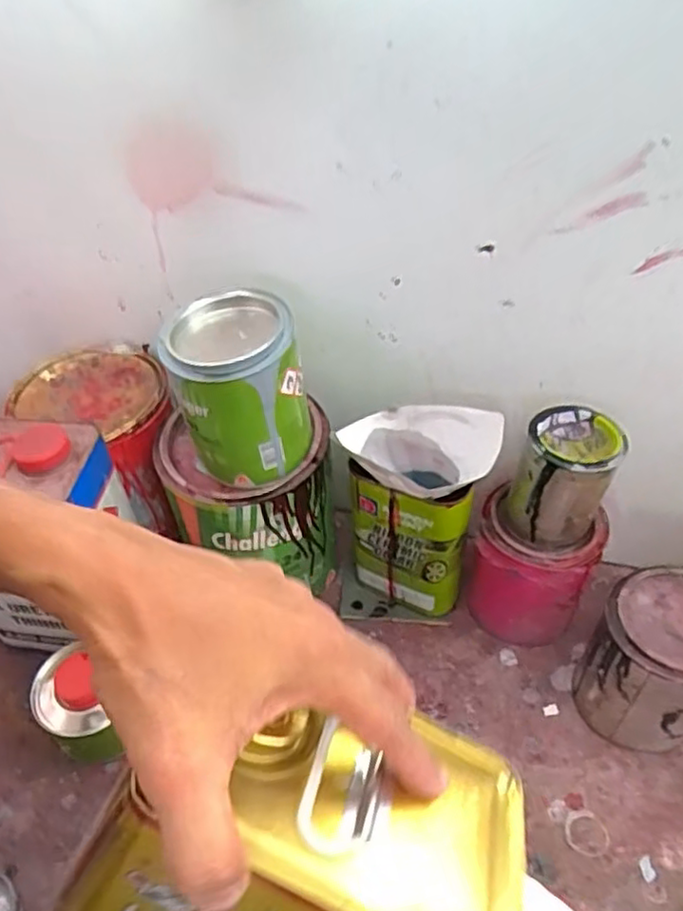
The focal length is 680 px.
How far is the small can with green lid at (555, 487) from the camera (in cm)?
57.9
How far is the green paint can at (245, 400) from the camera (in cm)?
57.4
